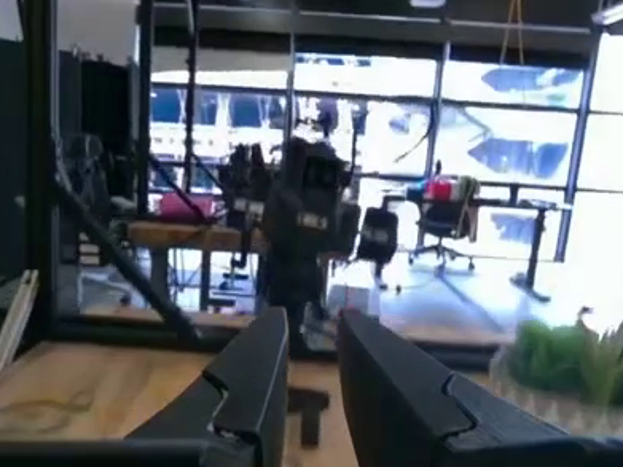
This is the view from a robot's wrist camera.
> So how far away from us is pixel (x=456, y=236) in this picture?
I'd estimate 15 ft.
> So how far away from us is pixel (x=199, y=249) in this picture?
I'd estimate 6 ft.
